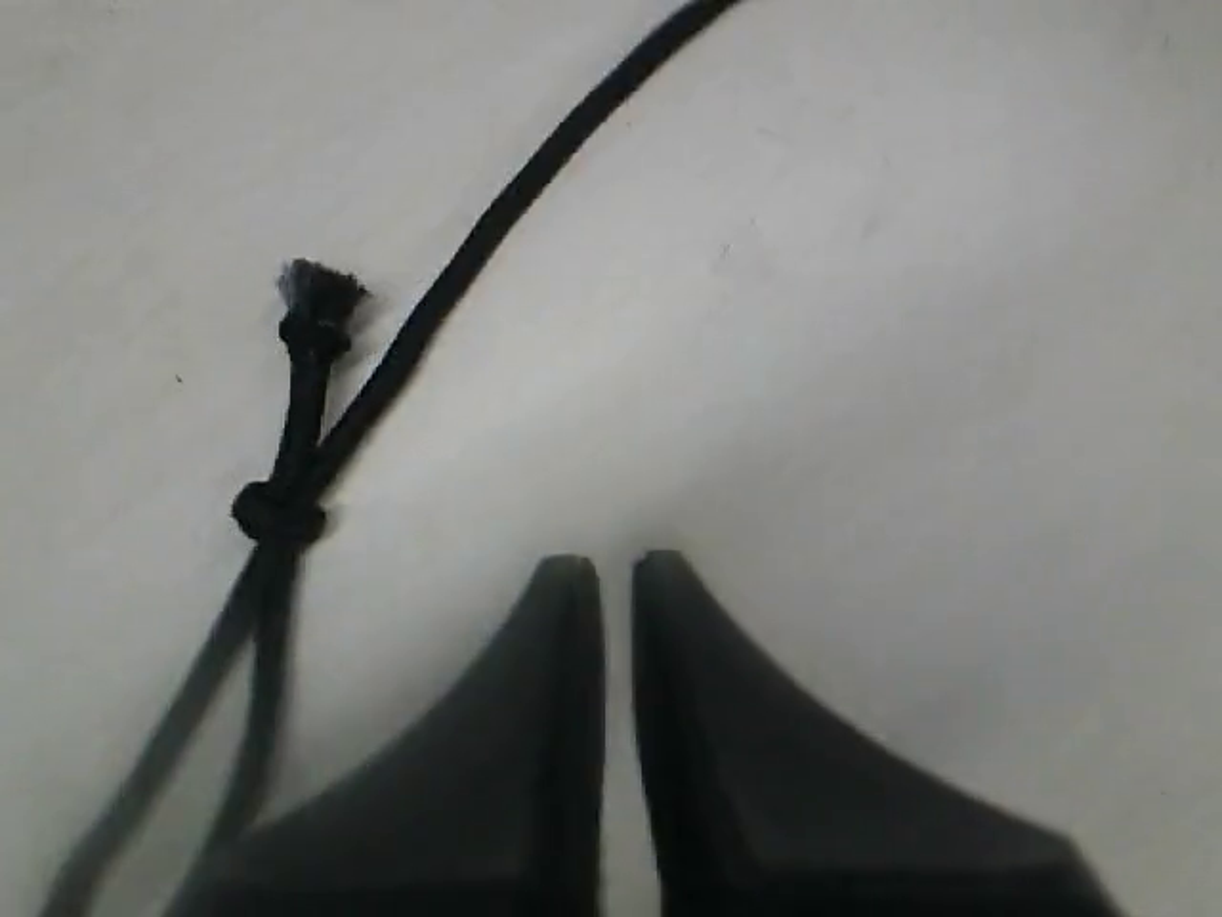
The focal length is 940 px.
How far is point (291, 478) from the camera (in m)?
0.225
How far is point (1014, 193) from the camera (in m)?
0.248
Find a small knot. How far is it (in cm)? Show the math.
Location: (264, 516)
Opposite edges: (236, 500), (317, 538)
Size in pixels = sqrt((317 - 236)**2 + (538 - 500)**2) = 89 px
True size ~ 2.1 cm
Distance from the camera = focal length * true size / size in pixels = 940 * 2.1 / 89 = 22.2 cm
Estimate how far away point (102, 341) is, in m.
0.241
